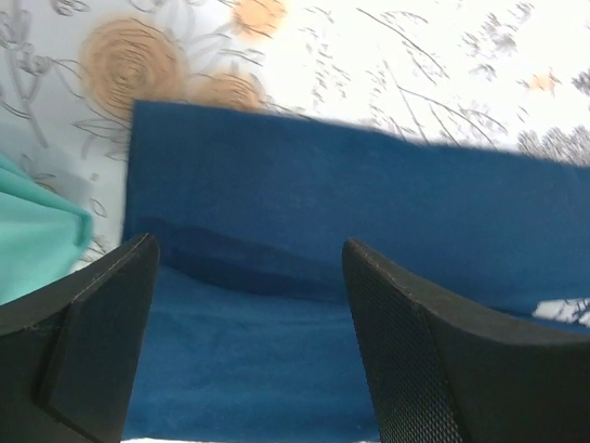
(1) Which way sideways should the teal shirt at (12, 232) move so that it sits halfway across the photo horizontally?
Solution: right
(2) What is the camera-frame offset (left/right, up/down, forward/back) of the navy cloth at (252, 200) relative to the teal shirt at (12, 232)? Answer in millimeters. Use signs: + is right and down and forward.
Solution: +91, -11, +41
